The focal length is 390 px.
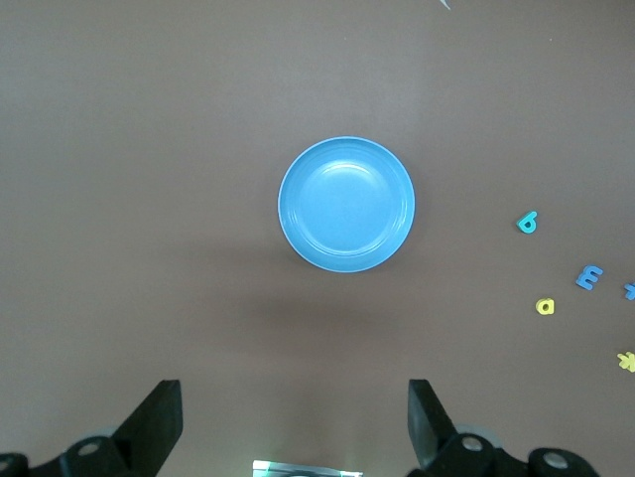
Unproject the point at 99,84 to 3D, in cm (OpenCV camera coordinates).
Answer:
(-32.0, -22.8, 55.1)

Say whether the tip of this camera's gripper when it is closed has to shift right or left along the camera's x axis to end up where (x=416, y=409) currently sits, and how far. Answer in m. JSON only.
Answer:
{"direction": "right", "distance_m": 0.045}

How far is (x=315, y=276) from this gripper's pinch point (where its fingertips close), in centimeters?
43.6

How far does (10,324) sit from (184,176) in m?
0.383

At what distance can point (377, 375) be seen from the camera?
2.068ft

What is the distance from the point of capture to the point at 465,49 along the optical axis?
538mm

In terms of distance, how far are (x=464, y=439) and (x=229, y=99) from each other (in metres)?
0.545

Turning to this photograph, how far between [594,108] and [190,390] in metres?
0.760

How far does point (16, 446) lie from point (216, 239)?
0.516m

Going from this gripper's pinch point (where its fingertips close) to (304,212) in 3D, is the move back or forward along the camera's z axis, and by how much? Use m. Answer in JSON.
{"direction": "forward", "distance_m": 0.409}

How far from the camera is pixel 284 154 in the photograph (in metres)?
0.567

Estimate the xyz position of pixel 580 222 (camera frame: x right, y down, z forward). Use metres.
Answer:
(0.397, -0.032, 0.581)

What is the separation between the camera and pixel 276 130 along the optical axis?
1.839 feet

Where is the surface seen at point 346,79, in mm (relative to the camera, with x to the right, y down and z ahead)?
(37, -232, 547)

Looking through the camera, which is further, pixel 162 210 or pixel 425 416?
pixel 162 210

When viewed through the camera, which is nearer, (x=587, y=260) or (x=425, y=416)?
(x=425, y=416)

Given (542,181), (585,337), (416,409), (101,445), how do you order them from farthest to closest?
(585,337)
(542,181)
(416,409)
(101,445)

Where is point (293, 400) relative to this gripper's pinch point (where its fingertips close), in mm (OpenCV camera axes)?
(-36, 202, 477)

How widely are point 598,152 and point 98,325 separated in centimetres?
81.8

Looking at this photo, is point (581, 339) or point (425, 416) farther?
point (581, 339)

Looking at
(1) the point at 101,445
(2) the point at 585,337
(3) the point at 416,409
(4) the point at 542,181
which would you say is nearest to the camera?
(1) the point at 101,445

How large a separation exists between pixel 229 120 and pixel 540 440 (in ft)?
2.392

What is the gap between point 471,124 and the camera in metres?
0.557

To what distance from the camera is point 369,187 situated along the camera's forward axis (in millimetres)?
567

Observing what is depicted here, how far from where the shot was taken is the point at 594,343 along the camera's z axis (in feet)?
2.029

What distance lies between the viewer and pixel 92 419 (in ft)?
2.138

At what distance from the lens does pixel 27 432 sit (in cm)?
65.7
